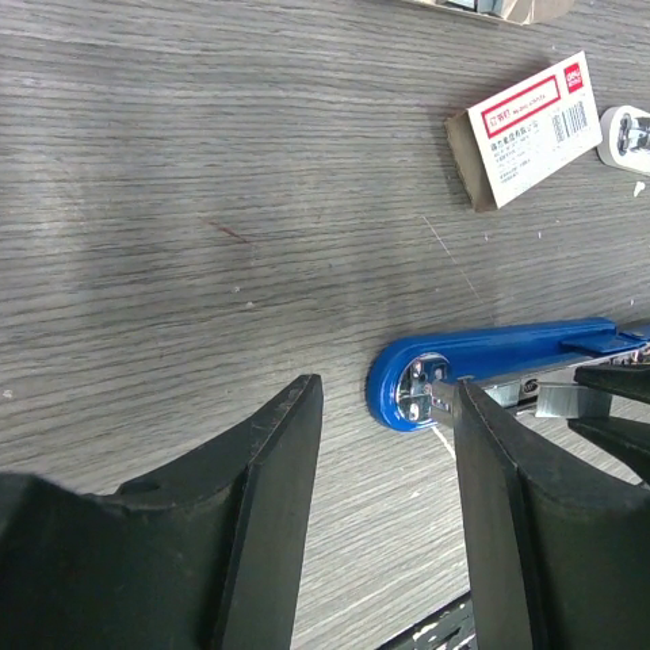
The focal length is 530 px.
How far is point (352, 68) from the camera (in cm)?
17.0
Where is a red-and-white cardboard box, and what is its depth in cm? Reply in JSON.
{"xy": [515, 138], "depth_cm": 19.6}
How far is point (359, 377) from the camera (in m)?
0.196
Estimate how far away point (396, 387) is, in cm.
19.6
